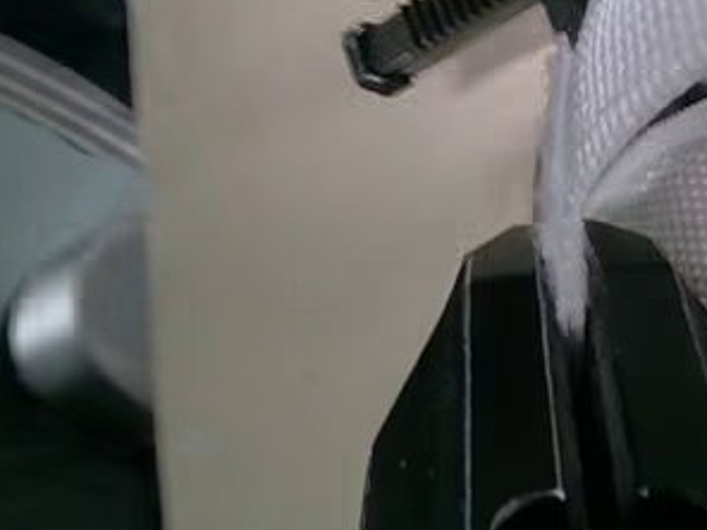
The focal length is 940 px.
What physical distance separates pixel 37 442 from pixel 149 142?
0.480 feet

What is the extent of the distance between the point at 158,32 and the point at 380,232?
0.315ft

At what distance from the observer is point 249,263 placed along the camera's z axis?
0.713 ft

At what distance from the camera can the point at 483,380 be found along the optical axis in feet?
0.23

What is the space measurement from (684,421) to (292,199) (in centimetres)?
16.1

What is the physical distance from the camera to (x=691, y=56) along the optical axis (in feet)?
0.22

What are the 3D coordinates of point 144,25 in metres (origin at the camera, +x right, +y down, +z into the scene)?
(-0.056, -0.066, 0.260)

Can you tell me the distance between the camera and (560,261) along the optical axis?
8.3 centimetres

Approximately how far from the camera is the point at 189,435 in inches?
8.17

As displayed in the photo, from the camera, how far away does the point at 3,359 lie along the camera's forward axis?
37.4 centimetres

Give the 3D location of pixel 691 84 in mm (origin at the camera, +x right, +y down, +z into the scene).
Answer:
(26, -14, 70)

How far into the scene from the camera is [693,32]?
0.218 feet

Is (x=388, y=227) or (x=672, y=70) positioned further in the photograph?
(x=388, y=227)

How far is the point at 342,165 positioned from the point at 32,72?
0.63 metres

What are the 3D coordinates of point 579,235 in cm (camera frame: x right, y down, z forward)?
(2.1, -0.3, 8.4)

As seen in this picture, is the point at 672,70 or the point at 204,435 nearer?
the point at 672,70

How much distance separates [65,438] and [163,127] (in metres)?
0.15

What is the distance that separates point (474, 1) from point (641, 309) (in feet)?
0.27

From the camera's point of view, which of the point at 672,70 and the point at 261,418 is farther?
the point at 261,418

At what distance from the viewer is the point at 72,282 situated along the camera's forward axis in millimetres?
368

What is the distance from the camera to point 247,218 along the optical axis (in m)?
0.22
